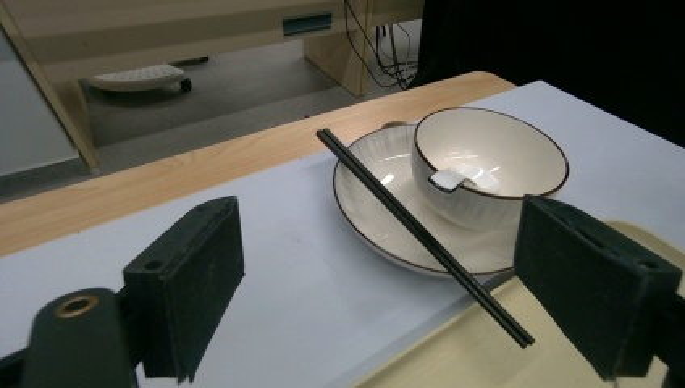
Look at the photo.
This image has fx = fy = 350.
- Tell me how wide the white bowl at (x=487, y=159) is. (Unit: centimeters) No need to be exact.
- 11 centimeters.
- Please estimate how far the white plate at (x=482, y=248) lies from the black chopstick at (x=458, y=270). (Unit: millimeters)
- 67 millimeters.
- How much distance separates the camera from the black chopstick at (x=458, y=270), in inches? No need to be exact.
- 9 inches.
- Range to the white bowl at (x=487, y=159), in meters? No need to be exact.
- 0.31 meters.
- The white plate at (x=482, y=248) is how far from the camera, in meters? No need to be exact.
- 0.28 meters.
